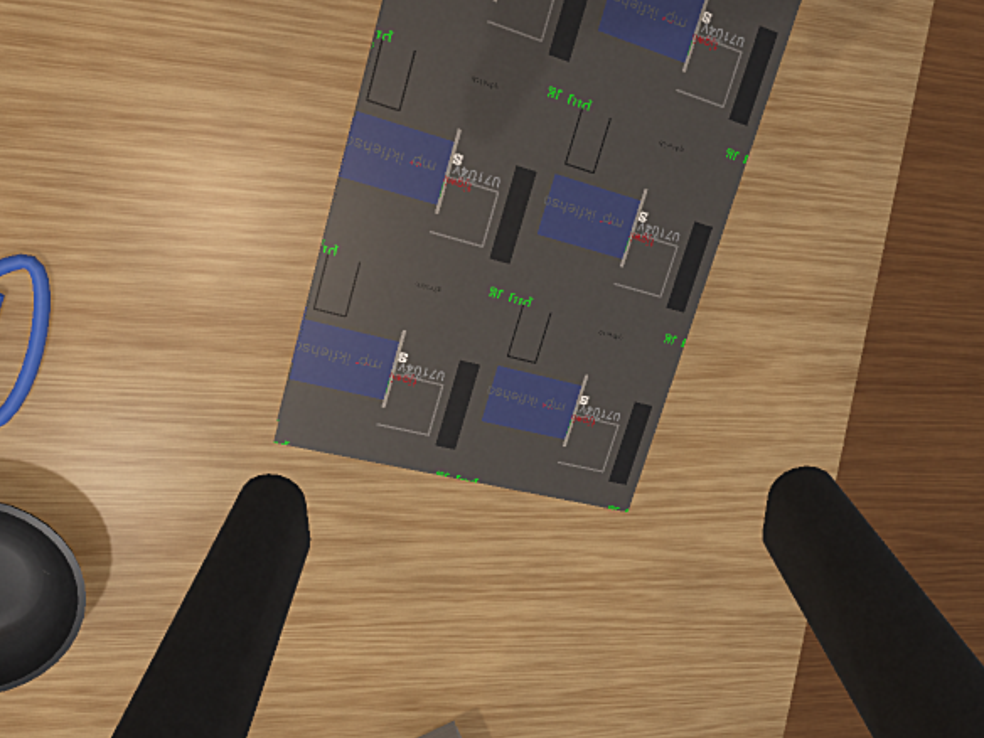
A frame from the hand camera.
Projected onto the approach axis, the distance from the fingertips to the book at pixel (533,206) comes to eighteen centimetres.
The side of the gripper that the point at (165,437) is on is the left.
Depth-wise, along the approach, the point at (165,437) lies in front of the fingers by sixteen centimetres.
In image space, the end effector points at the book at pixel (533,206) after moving up.
